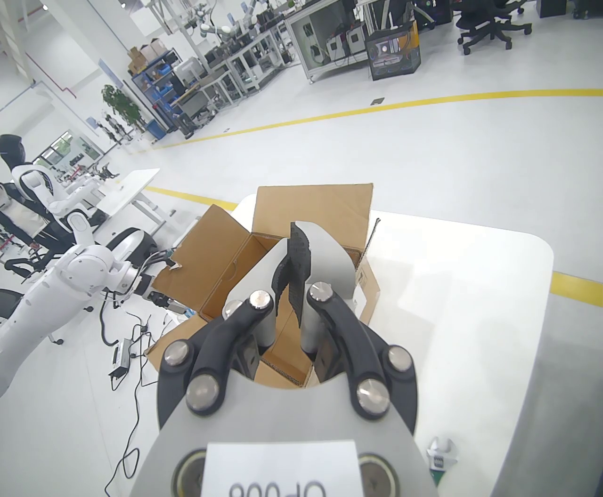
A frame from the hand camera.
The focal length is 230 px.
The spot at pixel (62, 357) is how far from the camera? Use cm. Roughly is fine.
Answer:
194 centimetres
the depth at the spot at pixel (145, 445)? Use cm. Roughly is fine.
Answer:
115 centimetres
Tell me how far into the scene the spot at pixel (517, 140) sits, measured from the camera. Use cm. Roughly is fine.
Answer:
133 centimetres
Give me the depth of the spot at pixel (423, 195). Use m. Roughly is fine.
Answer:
1.42 metres
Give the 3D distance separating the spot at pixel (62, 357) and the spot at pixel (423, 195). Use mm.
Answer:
3328 millimetres
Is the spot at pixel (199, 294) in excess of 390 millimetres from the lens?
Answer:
yes
